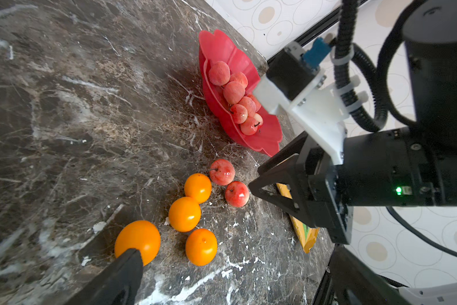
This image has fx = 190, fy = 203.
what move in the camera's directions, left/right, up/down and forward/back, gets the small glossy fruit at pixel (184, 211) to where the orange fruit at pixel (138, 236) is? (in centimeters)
Left: 2.4 centimetres; down: 0.5 centimetres; back: 4.4 centimetres.
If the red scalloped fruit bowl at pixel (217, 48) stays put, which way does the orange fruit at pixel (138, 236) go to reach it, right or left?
Right.
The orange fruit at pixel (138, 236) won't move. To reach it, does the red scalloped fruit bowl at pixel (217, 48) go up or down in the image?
Down.
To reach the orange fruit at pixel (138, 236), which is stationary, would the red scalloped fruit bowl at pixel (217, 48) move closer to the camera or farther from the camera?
Closer.
